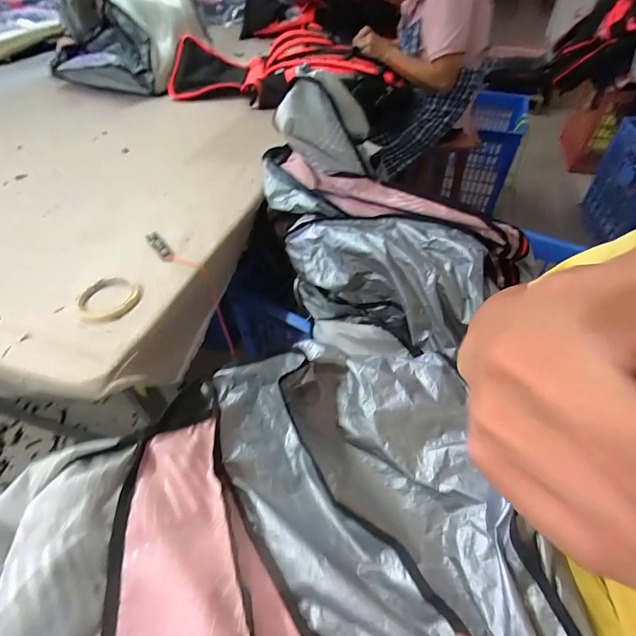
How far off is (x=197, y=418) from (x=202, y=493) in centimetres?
7.8

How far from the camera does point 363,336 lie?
63.9cm

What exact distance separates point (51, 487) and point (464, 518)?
0.398 m

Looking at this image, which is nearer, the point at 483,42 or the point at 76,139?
the point at 76,139

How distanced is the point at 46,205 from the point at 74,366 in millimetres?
519

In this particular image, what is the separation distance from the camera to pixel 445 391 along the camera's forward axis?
0.441 m

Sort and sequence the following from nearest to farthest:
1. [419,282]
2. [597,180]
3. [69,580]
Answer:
[69,580] < [419,282] < [597,180]

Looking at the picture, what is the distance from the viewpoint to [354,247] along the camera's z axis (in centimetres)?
60.7

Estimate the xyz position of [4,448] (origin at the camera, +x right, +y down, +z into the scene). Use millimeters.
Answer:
(-1001, 415, 1161)

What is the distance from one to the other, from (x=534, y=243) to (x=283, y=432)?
0.885 metres

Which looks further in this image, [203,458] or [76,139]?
[76,139]

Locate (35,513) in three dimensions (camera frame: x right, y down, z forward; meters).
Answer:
(-0.248, 0.171, 0.319)

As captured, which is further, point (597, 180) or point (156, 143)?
point (597, 180)

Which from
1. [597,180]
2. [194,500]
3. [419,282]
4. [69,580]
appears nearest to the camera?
[69,580]

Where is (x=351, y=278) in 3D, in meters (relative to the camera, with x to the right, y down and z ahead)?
(0.061, -0.072, 0.645)

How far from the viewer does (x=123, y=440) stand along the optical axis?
375mm

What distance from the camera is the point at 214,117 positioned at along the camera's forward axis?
41.53 inches

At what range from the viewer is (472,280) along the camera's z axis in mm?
559

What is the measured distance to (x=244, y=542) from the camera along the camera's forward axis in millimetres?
339

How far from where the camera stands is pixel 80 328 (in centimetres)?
53.1

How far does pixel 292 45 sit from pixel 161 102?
20.83 inches

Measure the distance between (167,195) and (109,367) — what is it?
56.5cm

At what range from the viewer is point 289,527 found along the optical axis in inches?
13.88
